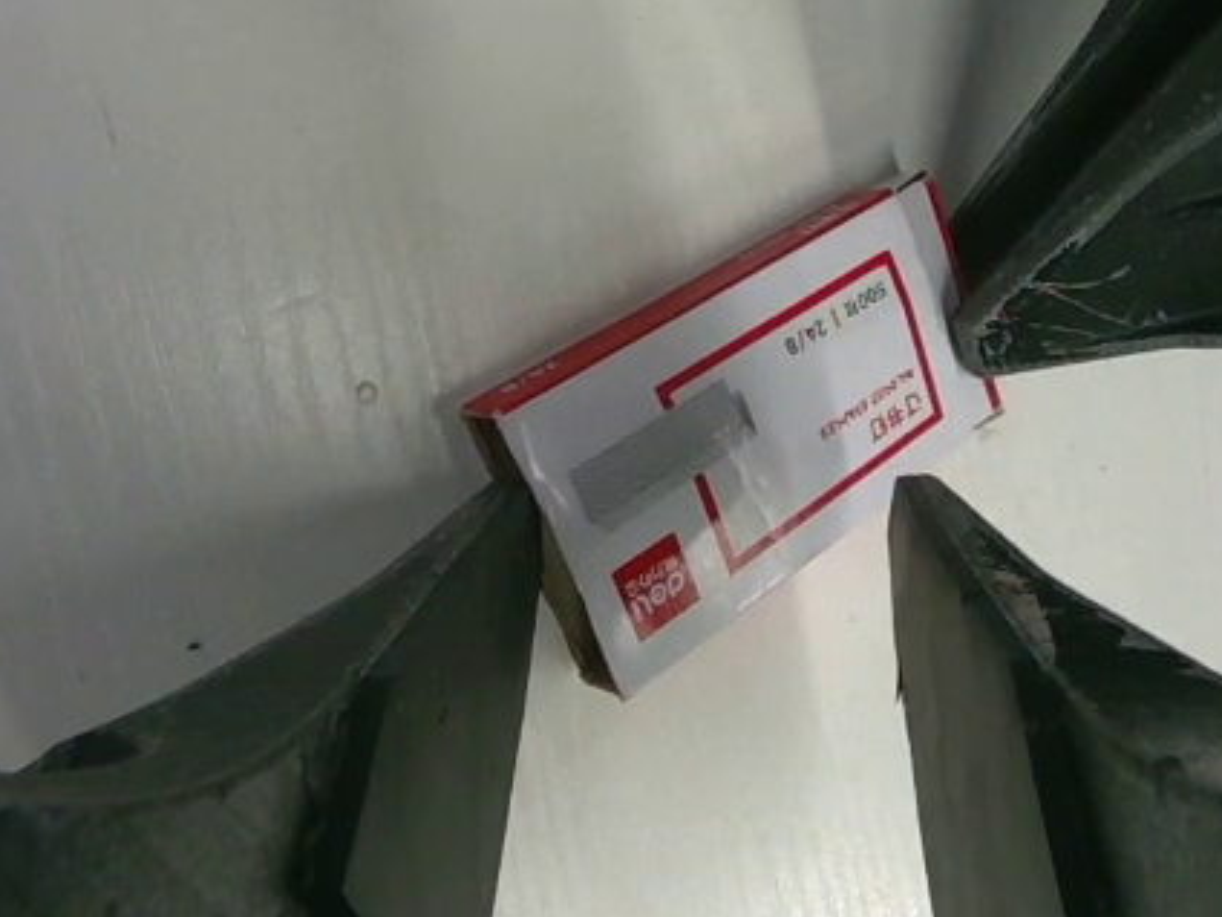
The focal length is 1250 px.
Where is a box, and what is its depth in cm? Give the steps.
Location: (710, 436)
Edges: (680, 285), (823, 549)
Size in the image = sqrt((823 - 680)^2 + (549 - 285)^2) = 300 px
Actual size: about 4.1 cm
Depth = focal length * actual size / size in the image = 1250 * 4.1 / 300 = 17.1 cm
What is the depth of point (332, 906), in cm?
6.9
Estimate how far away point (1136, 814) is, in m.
0.062
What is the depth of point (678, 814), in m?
0.168
